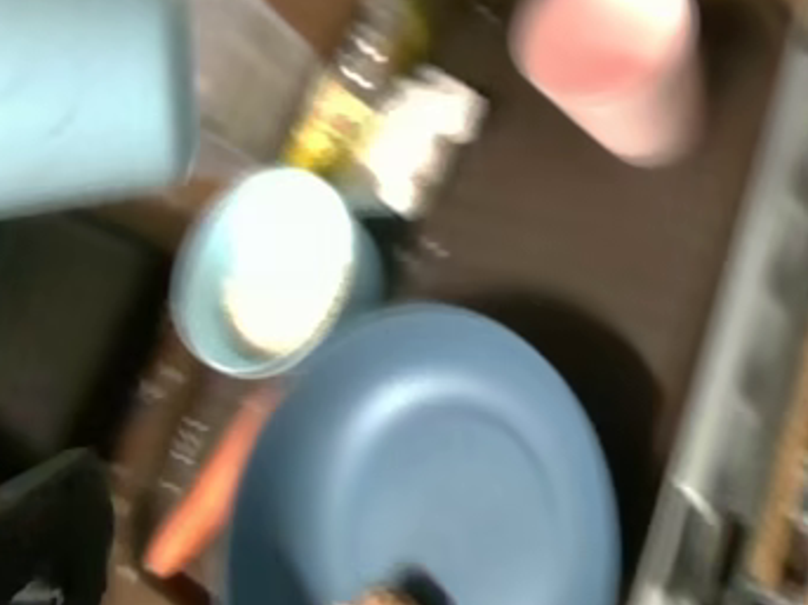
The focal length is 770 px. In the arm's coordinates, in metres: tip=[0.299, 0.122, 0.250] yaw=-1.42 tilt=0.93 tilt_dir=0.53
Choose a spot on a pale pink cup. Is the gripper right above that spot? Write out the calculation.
Pale pink cup: pixel (604, 22)
Spot straight below the gripper: (772, 544)
Offset right in the picture ≈ -0.040 m
Offset up in the picture ≈ 0.230 m
Picture right, in the arm's axes = (cos(yaw), sin(yaw)) = (cos(-1.42), sin(-1.42)) = (0.150, -0.989)
Picture up, in the arm's axes = (-sin(yaw), cos(yaw)) = (0.989, 0.150)
Move = offset right · picture right + offset up · picture up = -0.040 · (0.150, -0.989) + 0.230 · (0.989, 0.150) = (0.221, 0.074) m
Target = tip + move = (0.299, 0.122) + (0.221, 0.074) = (0.520, 0.196) m
Distance to move = √(0.221² + 0.074²) = 0.233 m
Lined up (within 0.02 m)? 0.233 ≥ 0.02, so no
